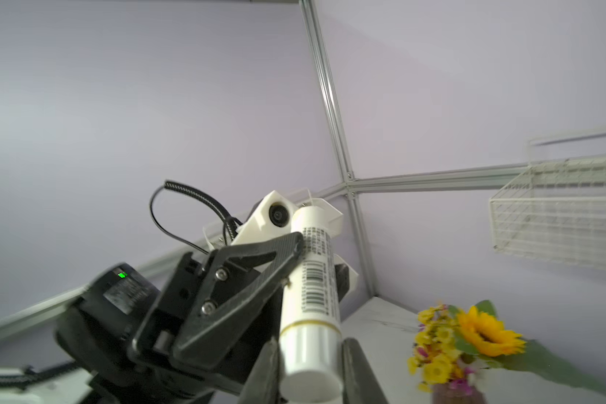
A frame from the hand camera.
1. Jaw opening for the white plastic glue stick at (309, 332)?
~23 millimetres
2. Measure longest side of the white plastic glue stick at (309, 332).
~93 millimetres
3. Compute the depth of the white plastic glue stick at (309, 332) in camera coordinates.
~86 millimetres
